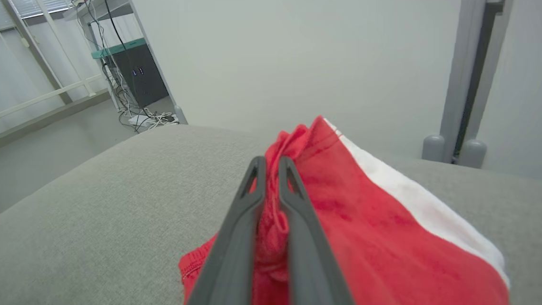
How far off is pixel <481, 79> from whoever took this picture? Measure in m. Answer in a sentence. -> The distance between the camera and pixel <481, 79> comes out to 0.394 m.
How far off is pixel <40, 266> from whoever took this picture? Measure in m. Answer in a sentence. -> The distance between the camera and pixel <40, 266> comes out to 0.231 m.
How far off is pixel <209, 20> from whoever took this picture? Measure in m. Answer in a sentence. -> The distance between the camera and pixel <209, 20> comes out to 0.675 m.
